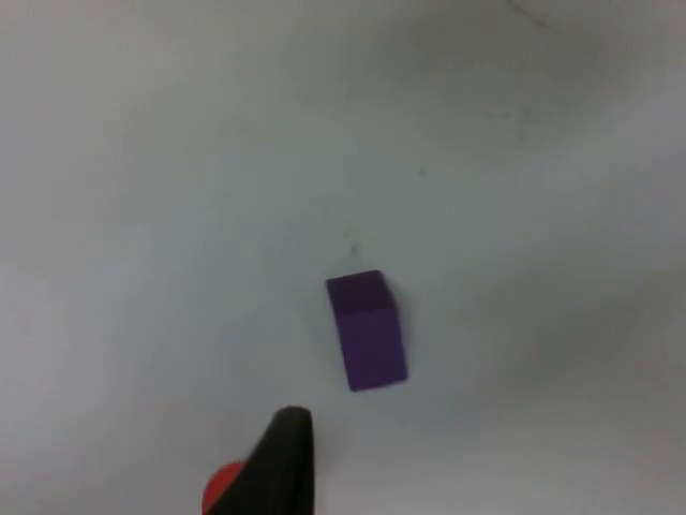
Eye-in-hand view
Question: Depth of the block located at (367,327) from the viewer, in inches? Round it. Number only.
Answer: 12

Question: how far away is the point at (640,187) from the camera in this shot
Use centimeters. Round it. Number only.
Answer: 36

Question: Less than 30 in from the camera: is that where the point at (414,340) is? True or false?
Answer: True.

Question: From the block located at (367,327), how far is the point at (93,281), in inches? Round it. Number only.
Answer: 6

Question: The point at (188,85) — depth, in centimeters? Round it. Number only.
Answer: 38

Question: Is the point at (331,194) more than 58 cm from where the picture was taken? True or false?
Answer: False.

